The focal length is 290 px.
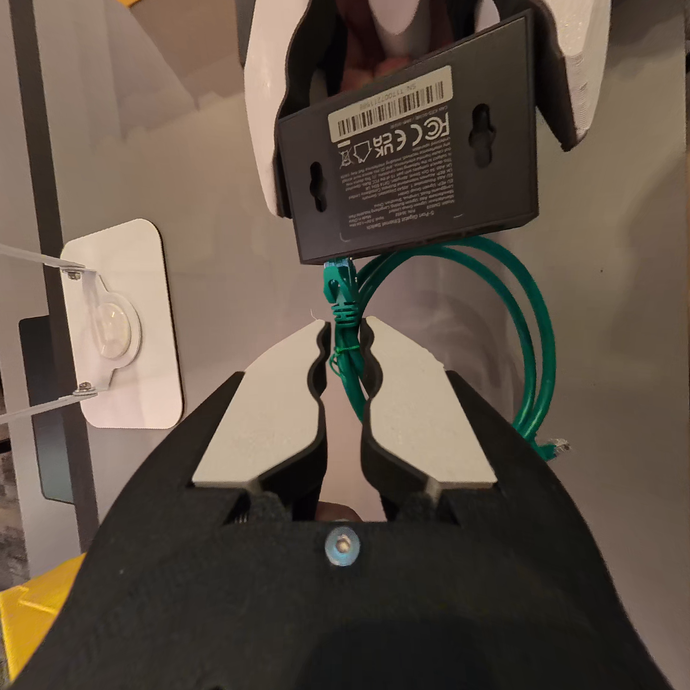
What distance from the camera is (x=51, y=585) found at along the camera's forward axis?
0.881ft

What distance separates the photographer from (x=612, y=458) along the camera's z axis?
19.0cm

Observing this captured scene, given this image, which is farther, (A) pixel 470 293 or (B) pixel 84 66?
(B) pixel 84 66

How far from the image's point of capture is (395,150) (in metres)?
0.09

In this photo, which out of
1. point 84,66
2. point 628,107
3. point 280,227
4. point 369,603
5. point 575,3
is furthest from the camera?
point 84,66

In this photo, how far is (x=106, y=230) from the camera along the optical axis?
0.32 m

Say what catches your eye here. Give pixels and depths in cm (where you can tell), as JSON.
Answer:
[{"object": "green ethernet cord", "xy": [537, 336]}, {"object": "clear stand", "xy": [123, 321]}, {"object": "switch", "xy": [406, 156], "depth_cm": 9.3}]

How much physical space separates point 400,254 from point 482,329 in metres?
0.11

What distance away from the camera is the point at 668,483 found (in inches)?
7.13

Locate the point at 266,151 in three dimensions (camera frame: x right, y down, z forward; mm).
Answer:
(-31, -78, 116)

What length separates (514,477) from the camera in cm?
6.3

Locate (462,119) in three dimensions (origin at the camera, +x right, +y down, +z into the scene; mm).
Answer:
(35, -67, 86)

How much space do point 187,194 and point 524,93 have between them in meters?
0.30

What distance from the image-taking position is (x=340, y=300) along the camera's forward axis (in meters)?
0.12

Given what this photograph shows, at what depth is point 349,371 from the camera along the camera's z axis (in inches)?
5.13

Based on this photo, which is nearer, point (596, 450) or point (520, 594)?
point (520, 594)

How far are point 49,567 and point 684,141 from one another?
0.81m

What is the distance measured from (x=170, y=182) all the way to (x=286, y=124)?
257 millimetres
